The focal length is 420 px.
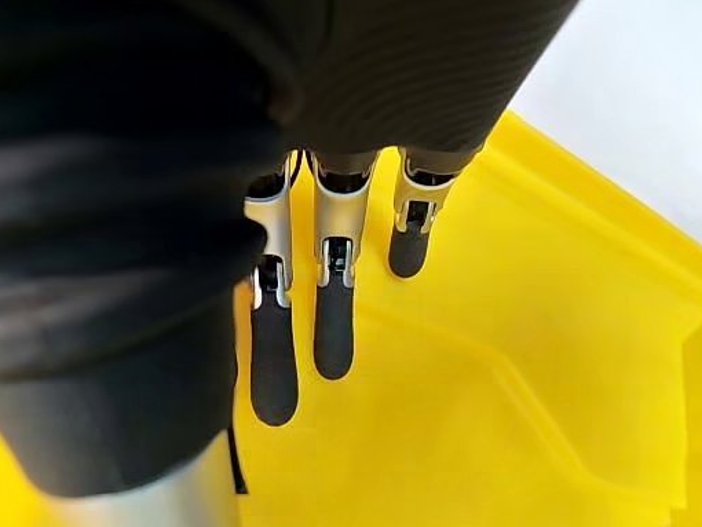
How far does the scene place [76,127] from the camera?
1.55 inches

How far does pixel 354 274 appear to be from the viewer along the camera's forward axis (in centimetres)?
14.6

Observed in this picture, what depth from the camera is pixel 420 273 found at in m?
0.173

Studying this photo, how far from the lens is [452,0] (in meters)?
0.055

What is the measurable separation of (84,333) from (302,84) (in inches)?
1.75

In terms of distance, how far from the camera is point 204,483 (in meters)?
0.059

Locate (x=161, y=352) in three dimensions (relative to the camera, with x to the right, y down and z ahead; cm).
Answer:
(-2.4, 1.1, 4.9)

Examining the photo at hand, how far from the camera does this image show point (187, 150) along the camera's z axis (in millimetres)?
47

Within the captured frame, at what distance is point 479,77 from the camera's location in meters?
0.071

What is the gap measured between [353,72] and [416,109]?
1.6 cm

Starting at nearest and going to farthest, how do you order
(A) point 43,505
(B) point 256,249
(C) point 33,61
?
1. (C) point 33,61
2. (B) point 256,249
3. (A) point 43,505

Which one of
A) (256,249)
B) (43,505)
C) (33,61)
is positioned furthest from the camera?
(43,505)

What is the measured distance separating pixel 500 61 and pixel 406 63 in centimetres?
1.6

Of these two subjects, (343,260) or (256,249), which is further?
(343,260)

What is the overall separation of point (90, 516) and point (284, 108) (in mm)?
63

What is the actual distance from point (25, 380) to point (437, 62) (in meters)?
0.069

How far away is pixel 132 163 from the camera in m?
0.043

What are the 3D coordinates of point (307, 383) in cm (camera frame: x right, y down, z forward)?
(-1.6, 4.3, 14.5)

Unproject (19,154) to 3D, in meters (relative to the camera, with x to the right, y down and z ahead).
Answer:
(-0.032, -0.011, 0.037)

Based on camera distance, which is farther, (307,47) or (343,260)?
(343,260)

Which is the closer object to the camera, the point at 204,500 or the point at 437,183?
the point at 204,500

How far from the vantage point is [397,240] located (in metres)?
0.157

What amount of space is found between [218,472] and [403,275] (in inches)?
4.64
